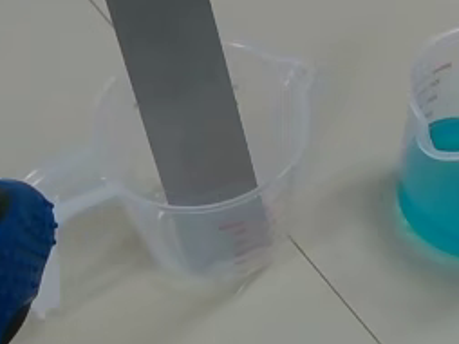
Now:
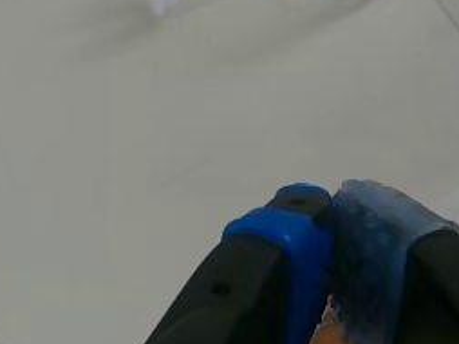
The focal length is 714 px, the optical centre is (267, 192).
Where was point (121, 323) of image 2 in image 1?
out of view
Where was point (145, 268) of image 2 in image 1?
out of view
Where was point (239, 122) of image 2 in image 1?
out of view
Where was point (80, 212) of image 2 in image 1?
out of view
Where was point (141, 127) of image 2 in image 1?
out of view
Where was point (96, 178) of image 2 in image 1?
out of view
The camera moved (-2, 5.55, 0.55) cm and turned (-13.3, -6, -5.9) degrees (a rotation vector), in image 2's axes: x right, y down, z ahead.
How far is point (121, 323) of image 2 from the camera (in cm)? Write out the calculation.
In image 1: out of view, so can't triangulate
Depth ≈ 28.6 cm
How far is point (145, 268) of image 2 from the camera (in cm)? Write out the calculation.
In image 1: out of view, so can't triangulate
Depth ≈ 29.4 cm
